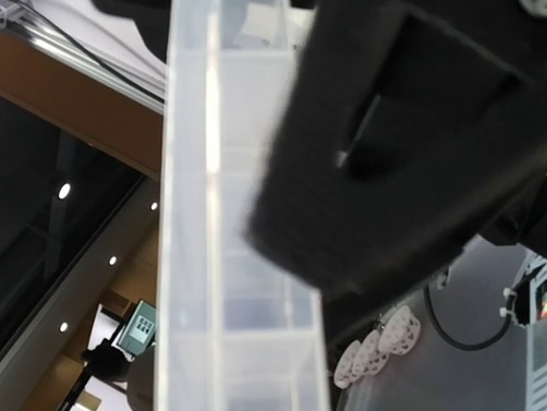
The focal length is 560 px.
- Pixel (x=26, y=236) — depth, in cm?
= 486.9
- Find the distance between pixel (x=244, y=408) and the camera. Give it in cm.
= 7.5
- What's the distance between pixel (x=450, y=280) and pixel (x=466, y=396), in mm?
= 221
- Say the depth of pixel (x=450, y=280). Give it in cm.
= 71.7
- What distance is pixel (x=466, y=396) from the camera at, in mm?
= 519
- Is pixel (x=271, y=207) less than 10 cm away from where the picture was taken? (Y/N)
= Y.
